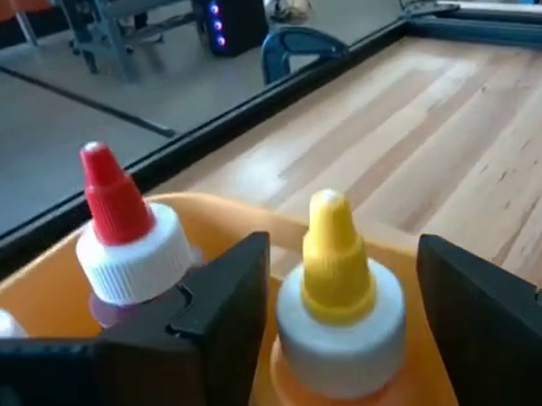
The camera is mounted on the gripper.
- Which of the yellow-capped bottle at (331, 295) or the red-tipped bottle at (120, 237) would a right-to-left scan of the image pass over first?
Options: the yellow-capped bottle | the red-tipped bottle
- the yellow-capped bottle
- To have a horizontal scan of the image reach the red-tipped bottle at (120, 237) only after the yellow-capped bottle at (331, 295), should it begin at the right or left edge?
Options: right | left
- right
